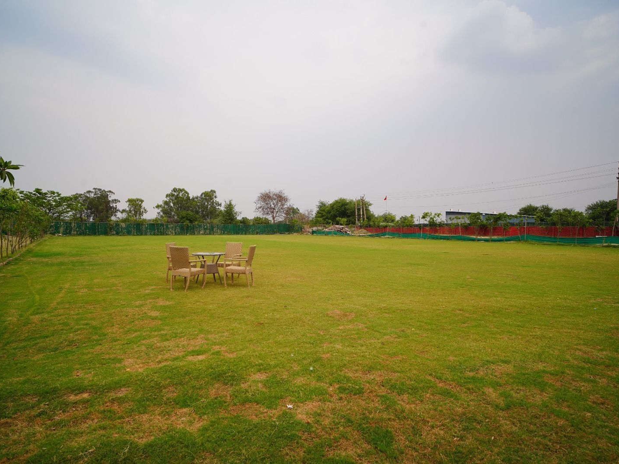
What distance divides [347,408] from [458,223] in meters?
41.2

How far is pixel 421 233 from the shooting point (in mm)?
42128

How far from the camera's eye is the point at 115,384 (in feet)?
10.6

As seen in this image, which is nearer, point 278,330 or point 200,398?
point 200,398

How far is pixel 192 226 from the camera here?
5080cm

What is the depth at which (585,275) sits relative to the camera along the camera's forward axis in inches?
413

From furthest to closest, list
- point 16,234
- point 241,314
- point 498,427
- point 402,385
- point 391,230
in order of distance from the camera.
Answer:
point 391,230
point 16,234
point 241,314
point 402,385
point 498,427

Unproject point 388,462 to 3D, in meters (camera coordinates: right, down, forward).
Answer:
(0.55, 1.61, 2.26)

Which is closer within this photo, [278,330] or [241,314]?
[278,330]

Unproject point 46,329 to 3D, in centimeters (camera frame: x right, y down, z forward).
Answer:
(-394, 147, 490)

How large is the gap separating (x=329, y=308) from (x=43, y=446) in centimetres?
445

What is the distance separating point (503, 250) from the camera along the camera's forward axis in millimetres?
21419

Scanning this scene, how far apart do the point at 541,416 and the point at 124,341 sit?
4.80 meters

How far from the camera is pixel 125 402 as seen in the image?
2943 mm

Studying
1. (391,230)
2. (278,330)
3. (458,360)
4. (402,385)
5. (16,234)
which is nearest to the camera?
(402,385)

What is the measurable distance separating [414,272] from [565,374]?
747 cm

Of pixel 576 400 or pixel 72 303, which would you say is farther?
pixel 72 303

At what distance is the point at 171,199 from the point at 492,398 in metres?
73.2

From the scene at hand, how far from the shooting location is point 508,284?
886 cm

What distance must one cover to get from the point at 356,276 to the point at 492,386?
687cm

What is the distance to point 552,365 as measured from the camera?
147 inches

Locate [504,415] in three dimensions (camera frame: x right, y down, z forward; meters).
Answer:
(1.68, 1.59, 2.79)

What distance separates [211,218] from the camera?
243 feet
